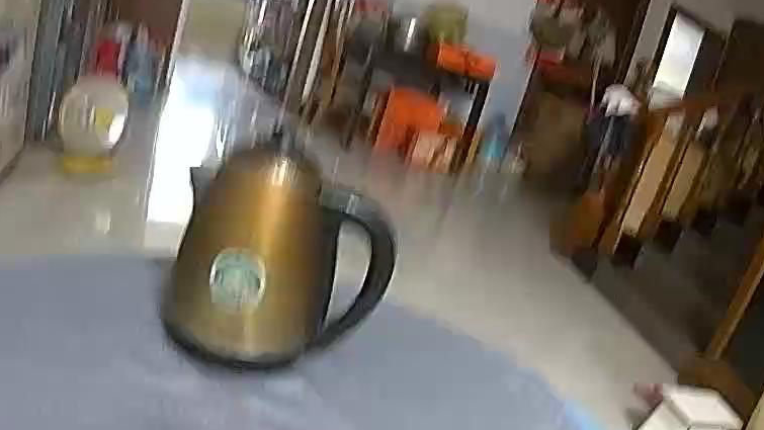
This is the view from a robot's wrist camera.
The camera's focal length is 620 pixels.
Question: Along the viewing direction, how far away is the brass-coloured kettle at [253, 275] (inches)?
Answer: 22.2 in

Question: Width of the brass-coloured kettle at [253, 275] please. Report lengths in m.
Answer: 0.207 m

